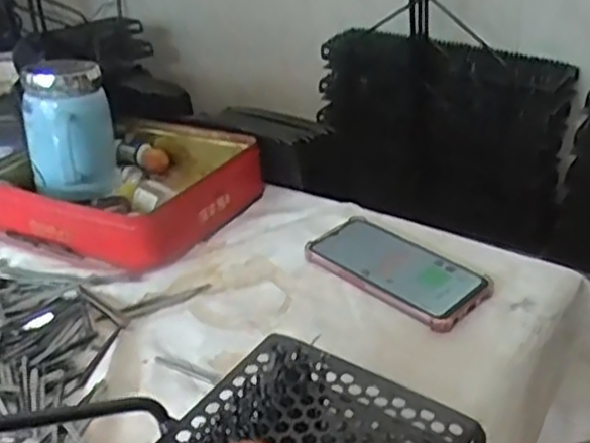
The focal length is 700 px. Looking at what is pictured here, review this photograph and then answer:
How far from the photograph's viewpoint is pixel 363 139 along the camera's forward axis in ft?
5.754

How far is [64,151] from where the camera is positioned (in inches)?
28.81

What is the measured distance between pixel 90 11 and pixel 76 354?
182.3 centimetres

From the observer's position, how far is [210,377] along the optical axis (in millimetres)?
538

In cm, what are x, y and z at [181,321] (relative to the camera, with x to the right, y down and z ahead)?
(-9.3, 8.2, 58.8)

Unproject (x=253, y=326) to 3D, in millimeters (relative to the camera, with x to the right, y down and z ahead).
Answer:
(-33, 85, 576)

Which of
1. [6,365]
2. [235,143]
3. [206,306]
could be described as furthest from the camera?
[235,143]

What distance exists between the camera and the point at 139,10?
205.8 cm

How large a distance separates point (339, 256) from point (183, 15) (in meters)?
1.542

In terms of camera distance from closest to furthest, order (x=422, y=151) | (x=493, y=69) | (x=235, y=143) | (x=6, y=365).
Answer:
(x=6, y=365) → (x=235, y=143) → (x=493, y=69) → (x=422, y=151)

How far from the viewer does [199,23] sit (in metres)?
1.994

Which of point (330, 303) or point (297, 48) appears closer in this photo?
point (330, 303)

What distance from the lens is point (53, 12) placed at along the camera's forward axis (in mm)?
1951

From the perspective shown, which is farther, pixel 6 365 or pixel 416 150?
pixel 416 150

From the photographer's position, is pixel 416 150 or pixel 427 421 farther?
pixel 416 150

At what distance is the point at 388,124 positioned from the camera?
5.586ft

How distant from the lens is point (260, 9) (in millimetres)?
1834

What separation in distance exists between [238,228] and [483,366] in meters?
0.292

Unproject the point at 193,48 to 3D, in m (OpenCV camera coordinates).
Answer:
(-0.290, -0.495, 2.062)

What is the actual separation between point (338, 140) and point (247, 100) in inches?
15.44

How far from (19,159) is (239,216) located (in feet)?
0.854

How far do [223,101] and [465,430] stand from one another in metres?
1.800

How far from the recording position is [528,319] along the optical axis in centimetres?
56.0
